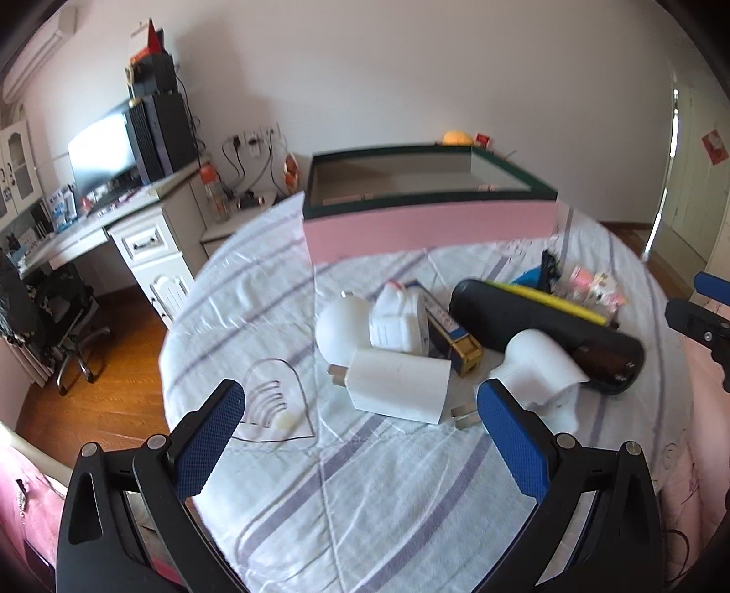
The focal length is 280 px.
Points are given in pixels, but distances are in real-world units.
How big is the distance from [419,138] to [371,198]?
4.120 ft

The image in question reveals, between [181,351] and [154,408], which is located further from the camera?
[154,408]

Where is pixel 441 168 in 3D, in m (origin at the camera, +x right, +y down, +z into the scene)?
(0.145, -0.230, 0.439)

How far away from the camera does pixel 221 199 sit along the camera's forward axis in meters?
1.036

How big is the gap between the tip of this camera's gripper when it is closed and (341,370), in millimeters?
23

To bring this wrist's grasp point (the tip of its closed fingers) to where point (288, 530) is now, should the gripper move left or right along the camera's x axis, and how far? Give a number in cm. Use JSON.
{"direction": "left", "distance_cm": 3.5}

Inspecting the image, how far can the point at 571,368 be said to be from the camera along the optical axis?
0.329ft

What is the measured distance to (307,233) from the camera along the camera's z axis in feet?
0.828

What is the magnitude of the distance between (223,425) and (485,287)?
16.1 cm

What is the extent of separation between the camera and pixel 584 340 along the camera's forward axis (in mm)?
128

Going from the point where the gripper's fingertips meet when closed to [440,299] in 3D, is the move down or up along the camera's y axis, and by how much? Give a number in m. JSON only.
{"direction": "up", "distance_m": 0.036}

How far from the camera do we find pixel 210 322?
220mm

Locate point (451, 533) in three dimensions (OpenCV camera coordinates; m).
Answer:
(0.044, 0.110, 0.092)

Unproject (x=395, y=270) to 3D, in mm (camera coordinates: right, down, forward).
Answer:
(33, -26, 250)

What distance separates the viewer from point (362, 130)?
3.849 feet

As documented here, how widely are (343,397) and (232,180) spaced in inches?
55.27

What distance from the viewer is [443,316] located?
0.179 m

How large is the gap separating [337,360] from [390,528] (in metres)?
0.100

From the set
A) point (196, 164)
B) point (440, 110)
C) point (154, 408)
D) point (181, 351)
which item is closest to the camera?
point (181, 351)

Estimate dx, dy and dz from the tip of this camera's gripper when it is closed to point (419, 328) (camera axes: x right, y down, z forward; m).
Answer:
(0.034, -0.020, 0.019)

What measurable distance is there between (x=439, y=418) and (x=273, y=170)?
1388 millimetres

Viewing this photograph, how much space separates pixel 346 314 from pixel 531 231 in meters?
0.249

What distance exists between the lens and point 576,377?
0.095m

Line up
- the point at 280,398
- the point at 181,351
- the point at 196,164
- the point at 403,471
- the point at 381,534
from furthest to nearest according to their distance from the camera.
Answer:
the point at 196,164 > the point at 181,351 > the point at 280,398 > the point at 403,471 > the point at 381,534

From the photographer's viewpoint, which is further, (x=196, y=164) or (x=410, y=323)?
(x=196, y=164)

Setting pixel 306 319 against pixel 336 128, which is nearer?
pixel 306 319

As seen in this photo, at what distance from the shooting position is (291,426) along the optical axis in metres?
0.148
